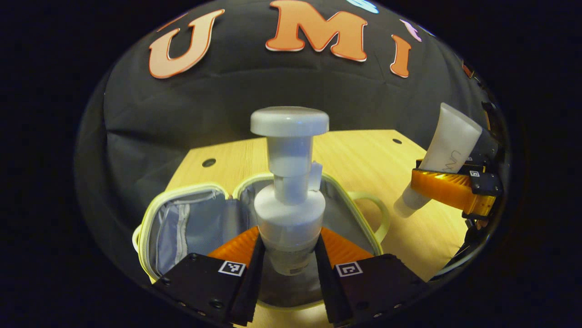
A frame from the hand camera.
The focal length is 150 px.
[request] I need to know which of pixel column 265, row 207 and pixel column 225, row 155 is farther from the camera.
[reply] Pixel column 225, row 155
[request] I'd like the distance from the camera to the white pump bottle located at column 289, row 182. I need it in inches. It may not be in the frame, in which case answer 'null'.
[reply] 3.2 in
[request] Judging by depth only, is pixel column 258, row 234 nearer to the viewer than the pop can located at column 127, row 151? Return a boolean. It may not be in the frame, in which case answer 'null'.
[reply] null
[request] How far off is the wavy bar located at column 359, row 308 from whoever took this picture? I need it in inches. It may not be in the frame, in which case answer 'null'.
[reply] null
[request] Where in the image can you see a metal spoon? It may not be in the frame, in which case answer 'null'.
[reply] null
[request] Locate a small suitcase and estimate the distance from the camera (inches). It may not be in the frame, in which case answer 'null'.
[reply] column 191, row 223, 10.2 in
